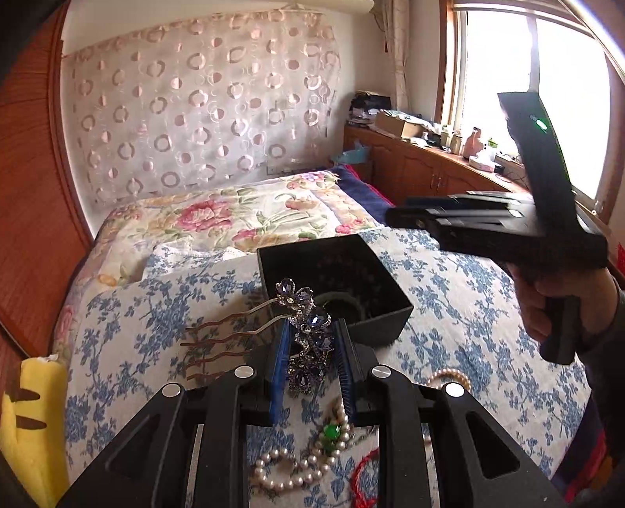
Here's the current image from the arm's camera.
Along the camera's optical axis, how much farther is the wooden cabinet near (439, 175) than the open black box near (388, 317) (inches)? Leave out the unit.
44
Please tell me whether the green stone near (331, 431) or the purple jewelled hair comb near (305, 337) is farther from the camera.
green stone
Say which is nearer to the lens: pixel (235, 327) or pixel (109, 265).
pixel (235, 327)
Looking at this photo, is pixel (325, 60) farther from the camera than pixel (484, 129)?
Yes
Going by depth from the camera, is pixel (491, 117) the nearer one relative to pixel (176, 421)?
No
